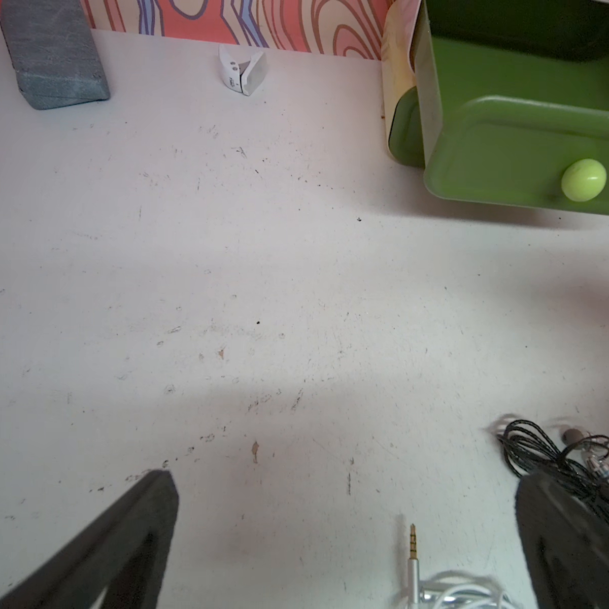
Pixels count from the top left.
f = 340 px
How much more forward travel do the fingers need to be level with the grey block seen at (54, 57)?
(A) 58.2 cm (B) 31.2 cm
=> (B) 31.2 cm
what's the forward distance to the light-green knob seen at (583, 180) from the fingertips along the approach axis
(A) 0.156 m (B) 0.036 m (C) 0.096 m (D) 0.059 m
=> (A) 0.156 m
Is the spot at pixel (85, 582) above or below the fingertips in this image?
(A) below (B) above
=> (A) below
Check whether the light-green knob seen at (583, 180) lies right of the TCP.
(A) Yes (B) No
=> (A) Yes
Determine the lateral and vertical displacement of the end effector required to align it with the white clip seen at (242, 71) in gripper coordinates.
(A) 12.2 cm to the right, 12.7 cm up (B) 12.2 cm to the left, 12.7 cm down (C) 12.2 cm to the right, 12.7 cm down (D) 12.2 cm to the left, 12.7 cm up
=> (D) 12.2 cm to the left, 12.7 cm up
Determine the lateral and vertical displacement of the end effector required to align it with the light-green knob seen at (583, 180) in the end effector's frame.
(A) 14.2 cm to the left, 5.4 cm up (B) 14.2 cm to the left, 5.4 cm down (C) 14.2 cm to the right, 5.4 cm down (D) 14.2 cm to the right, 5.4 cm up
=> (D) 14.2 cm to the right, 5.4 cm up
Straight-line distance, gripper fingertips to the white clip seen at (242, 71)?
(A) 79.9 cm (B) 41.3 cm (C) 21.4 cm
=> (B) 41.3 cm
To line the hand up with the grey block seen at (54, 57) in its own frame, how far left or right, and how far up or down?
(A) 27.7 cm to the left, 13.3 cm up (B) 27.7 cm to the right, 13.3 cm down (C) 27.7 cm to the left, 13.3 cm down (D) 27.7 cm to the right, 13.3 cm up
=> (A) 27.7 cm to the left, 13.3 cm up
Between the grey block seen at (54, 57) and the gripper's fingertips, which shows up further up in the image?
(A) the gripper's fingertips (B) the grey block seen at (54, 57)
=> (B) the grey block seen at (54, 57)
